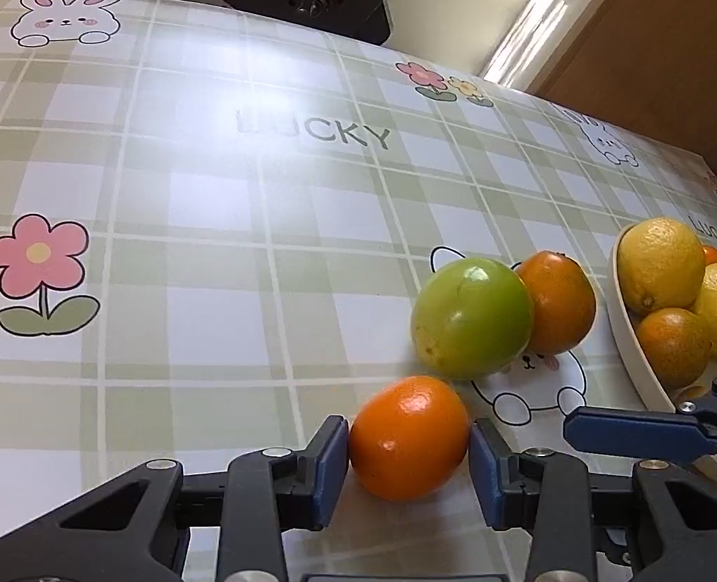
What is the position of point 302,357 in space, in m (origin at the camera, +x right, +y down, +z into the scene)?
(-0.020, 0.024, 0.186)

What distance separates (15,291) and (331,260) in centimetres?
12.6

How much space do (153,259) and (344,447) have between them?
0.10 meters

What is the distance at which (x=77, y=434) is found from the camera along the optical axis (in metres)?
0.14

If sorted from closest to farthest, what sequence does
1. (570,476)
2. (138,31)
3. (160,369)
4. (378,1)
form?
(570,476) < (160,369) < (138,31) < (378,1)

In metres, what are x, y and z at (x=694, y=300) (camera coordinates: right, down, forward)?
(0.189, 0.004, 0.255)

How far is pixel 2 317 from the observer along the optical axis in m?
0.15

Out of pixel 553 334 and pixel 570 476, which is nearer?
pixel 570 476

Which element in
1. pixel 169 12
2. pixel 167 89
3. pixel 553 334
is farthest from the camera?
pixel 169 12

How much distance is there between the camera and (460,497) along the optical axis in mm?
174

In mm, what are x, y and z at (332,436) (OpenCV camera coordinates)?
(-7, 37, 131)

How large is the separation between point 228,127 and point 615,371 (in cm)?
23.3

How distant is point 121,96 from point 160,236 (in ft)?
0.31

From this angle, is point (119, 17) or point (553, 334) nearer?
point (553, 334)

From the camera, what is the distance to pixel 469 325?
17.8 cm

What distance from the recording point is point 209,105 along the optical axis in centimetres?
25.2

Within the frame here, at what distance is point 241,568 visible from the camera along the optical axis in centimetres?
6.4

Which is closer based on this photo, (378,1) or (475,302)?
(475,302)

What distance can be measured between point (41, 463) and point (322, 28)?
100.0 centimetres

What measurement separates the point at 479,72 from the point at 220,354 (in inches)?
48.38

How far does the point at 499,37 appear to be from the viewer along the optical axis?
1.13 metres

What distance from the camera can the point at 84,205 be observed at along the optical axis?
0.612ft

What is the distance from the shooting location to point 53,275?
0.538 ft
